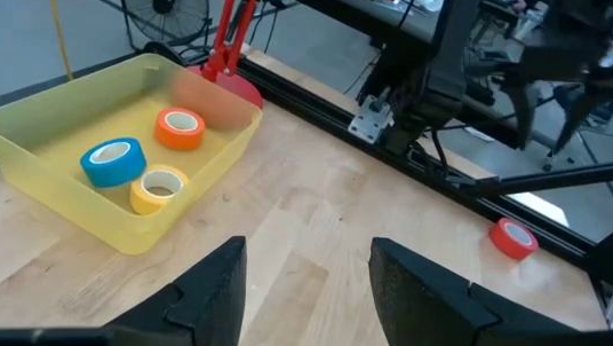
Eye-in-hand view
To help a person at the camera spot the red tape roll located at (514, 241), should I tell them it's right or left of the yellow roll located at (162, 180)?

right

In top-left-origin pixel coordinates, would checking whether the y of the yellow roll located at (162, 180) is below the y of the orange roll located at (181, 126) numerically return true?

no

If this photo were turned upside down, would the red tape roll located at (514, 241) show up to the right or left of the blue tape roll located at (114, 162)?

left

If this photo were flipped upside down, would the blue tape roll located at (114, 162) appear above the red tape roll located at (514, 241)?

no

If your eyes travel down the frame, which of the yellow roll located at (162, 180) or the red tape roll located at (514, 241) is the final one they meet?

the red tape roll

